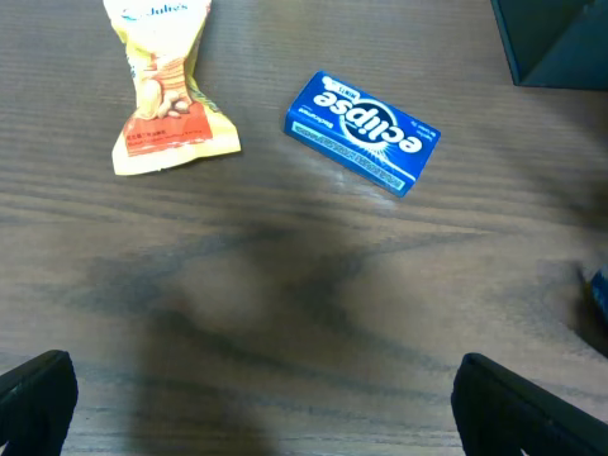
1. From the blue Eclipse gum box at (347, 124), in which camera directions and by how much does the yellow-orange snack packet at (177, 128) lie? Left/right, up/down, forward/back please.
Left 8.8 cm, then down 0.3 cm, then back 0.5 cm.
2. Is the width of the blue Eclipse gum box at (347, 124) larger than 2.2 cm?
Yes.
